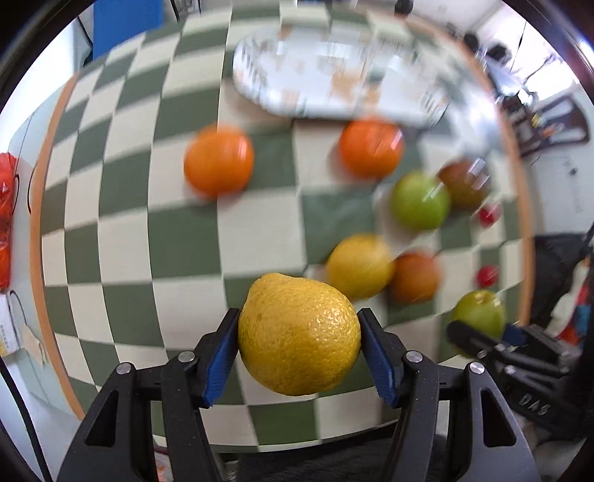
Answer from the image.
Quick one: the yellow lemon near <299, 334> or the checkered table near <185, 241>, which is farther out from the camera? checkered table
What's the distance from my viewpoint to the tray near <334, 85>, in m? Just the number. 0.230
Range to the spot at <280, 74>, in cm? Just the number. 22.1
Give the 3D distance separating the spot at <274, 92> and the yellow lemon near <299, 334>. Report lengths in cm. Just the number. 26.1
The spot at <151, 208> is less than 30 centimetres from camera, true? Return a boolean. True
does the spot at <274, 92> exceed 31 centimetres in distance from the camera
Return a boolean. False
